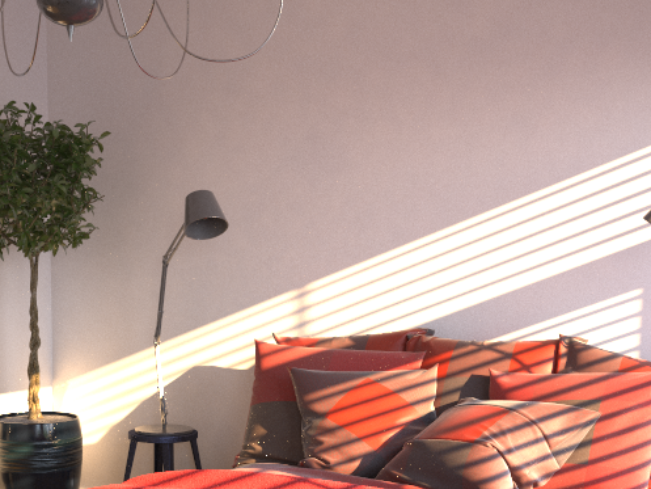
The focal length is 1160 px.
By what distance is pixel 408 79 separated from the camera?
5263 millimetres

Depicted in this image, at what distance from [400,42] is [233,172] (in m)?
1.01

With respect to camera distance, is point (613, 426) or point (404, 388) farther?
point (404, 388)

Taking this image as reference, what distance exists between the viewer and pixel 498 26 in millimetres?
5080

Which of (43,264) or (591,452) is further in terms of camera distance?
(43,264)

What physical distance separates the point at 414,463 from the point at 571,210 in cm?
142

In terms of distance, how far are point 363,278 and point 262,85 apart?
1037 millimetres

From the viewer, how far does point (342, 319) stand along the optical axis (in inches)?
213

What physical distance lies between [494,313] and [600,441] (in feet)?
3.54

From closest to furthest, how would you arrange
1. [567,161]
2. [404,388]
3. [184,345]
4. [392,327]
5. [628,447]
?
[628,447] < [404,388] < [567,161] < [392,327] < [184,345]

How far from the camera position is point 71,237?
5439 mm

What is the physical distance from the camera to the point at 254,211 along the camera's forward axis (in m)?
5.61

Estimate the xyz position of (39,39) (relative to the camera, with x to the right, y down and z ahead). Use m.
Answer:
(-1.46, -1.03, 6.13)

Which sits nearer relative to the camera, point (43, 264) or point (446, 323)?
point (446, 323)

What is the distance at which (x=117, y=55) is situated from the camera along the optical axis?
5976mm

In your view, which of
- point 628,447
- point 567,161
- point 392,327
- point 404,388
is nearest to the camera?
point 628,447

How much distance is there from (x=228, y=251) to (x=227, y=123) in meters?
0.60

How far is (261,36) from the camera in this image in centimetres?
560

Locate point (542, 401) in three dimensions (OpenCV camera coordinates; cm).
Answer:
(82, 59, 434)

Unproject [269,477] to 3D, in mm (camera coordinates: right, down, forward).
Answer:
(-183, 753, 3701)

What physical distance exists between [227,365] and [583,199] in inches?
74.9

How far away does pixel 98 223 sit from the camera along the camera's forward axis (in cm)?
603

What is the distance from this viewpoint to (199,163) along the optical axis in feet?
18.9
